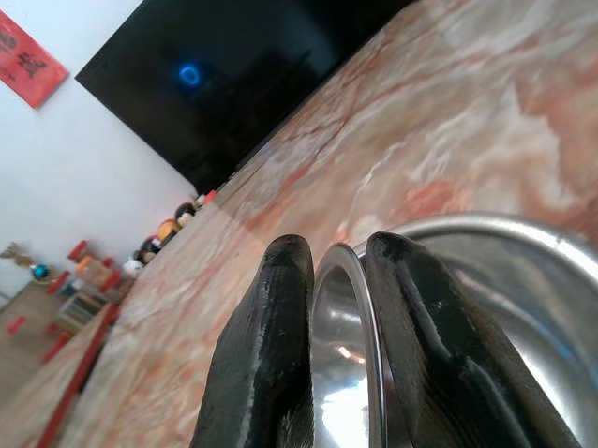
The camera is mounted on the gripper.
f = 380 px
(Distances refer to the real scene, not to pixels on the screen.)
From the point at (457, 299) to the point at (586, 47) it is 30.0 centimetres.
From the point at (450, 204) to the point at (149, 313) it is 52.6 centimetres.
From the point at (524, 171) to the point at (579, 300) it is 13.2 centimetres.
By my estimate, the point at (128, 377) is 48.5 centimetres from the camera.
Relative to the point at (524, 171), the point at (586, 47) is further back by 3.8 centimetres.
The depth gap between the point at (579, 300) and the farther point at (149, 313) is 49.7 centimetres.
Of the point at (457, 299) and the point at (450, 204), the more remote from the camera is the point at (450, 204).
